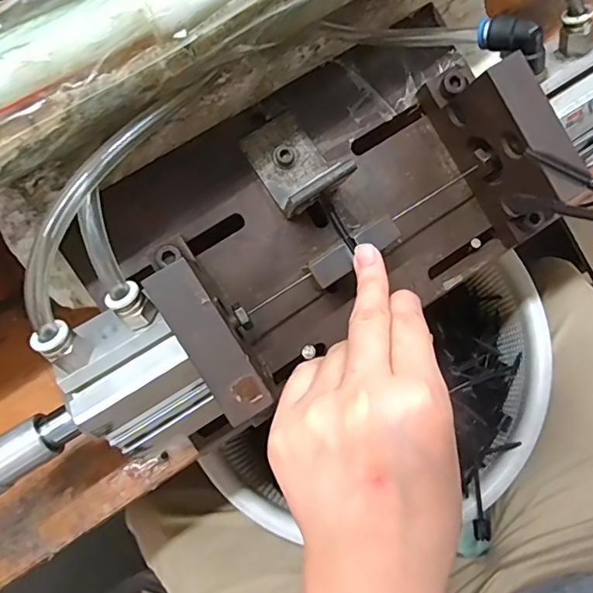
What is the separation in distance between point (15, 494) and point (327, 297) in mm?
205

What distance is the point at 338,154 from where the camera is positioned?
27.8 cm

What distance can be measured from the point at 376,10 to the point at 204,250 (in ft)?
0.58

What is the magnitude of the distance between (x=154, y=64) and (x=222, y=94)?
0.325 ft

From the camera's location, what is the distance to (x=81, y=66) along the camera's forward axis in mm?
184

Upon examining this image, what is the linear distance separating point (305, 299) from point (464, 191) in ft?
0.37

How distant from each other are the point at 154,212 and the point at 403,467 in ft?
0.73

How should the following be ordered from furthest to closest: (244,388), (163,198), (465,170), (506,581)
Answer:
(506,581), (163,198), (465,170), (244,388)

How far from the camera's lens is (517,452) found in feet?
1.45

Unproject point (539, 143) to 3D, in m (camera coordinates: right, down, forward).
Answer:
(0.109, -0.069, 0.213)

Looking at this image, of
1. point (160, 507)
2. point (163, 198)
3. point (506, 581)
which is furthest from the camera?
point (160, 507)

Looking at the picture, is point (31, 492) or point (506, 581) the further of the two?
point (506, 581)

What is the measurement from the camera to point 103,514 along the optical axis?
0.29 m

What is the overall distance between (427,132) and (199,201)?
149 mm

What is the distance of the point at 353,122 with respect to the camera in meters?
0.28

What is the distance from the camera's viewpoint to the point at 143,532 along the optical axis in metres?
0.48

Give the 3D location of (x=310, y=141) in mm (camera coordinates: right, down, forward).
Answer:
(9, -85, 271)

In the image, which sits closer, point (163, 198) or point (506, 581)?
point (163, 198)

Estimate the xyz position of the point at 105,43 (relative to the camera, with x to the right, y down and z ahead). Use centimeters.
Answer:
(-6.8, -9.1, 18.2)

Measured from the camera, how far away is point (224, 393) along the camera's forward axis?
0.21m

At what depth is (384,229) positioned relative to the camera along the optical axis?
9.83 inches

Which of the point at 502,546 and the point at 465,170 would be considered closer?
the point at 465,170

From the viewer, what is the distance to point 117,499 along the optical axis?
0.962 feet
